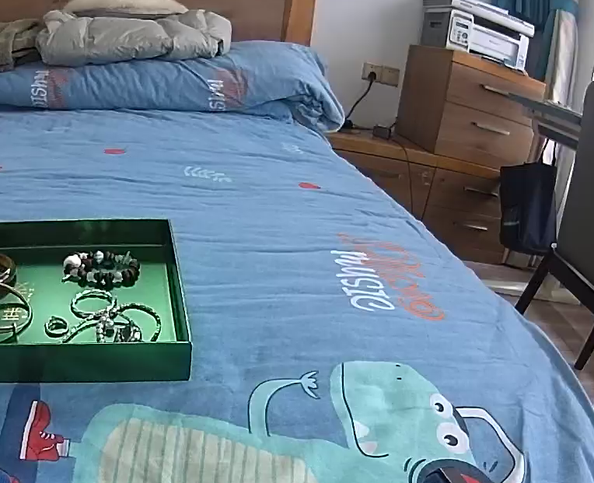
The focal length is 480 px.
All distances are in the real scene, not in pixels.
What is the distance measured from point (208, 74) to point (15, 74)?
61.0 centimetres

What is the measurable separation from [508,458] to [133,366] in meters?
0.286

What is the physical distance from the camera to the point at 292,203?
75.3cm

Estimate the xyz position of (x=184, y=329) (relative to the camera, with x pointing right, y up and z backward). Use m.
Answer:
(-0.083, -0.065, -0.345)

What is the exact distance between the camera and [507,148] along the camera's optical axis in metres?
1.877

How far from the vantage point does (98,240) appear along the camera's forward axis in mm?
490

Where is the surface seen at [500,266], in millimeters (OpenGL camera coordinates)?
(950, -82, -2096)

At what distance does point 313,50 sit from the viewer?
1.787 metres

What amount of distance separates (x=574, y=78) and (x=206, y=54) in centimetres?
161.4

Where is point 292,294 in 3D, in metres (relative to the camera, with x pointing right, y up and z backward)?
(-0.004, -0.052, -0.477)

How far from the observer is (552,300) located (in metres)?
1.928

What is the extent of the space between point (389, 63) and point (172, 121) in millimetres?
1205

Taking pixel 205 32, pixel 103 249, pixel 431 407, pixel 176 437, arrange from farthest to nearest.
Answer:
pixel 205 32, pixel 103 249, pixel 431 407, pixel 176 437

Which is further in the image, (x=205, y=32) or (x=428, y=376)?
(x=205, y=32)

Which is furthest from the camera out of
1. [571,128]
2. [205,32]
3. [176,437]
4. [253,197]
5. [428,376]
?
[205,32]

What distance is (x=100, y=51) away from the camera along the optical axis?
1.303 meters

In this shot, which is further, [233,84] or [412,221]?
[233,84]

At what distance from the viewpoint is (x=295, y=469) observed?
0.277 meters

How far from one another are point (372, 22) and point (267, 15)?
0.472 meters

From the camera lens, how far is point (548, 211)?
1677mm

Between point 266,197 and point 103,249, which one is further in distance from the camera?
point 266,197

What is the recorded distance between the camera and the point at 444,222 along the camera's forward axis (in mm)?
1947

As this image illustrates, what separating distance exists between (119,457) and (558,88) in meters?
2.213
